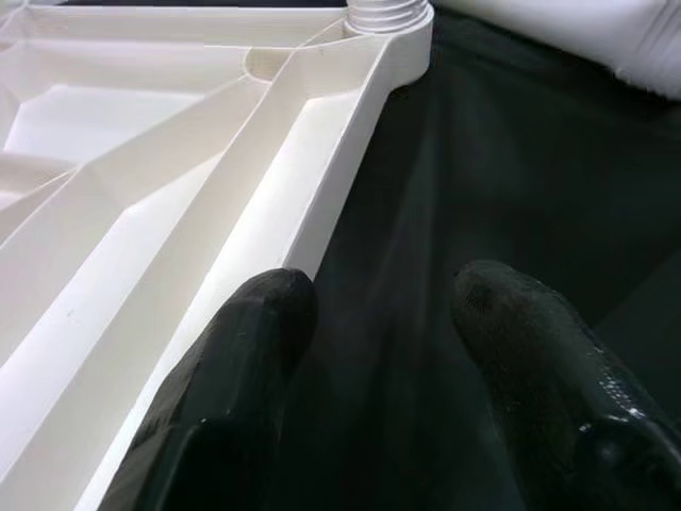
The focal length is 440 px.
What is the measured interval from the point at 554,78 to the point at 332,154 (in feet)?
0.465

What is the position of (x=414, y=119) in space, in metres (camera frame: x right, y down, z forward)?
(0.034, -0.067, 0.215)

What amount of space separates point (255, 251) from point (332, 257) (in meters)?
0.030

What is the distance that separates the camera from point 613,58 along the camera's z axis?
0.221m

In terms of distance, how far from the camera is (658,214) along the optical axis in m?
0.166

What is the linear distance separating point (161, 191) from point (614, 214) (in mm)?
190

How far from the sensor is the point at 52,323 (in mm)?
158

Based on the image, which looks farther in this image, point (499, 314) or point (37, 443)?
point (37, 443)

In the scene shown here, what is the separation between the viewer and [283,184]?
187 mm

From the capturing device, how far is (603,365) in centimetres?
6.1

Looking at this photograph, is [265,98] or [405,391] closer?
[405,391]

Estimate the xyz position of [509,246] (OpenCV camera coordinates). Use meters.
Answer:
(0.061, -0.003, 0.163)

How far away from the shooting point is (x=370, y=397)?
0.435 feet

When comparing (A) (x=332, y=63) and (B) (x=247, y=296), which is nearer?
(B) (x=247, y=296)

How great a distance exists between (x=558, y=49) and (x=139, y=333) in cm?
25.9

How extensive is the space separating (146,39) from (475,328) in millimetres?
257

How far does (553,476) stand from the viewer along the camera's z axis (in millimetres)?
62

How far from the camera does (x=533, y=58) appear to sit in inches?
9.52

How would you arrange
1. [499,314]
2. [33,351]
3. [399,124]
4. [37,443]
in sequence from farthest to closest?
[399,124]
[33,351]
[37,443]
[499,314]

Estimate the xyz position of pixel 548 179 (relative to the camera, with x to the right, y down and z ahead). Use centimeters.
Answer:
(8.6, -3.2, 18.3)

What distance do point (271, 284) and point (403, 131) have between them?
0.149 metres

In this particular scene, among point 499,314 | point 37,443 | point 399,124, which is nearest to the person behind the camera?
point 499,314

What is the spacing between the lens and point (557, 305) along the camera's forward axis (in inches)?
2.82
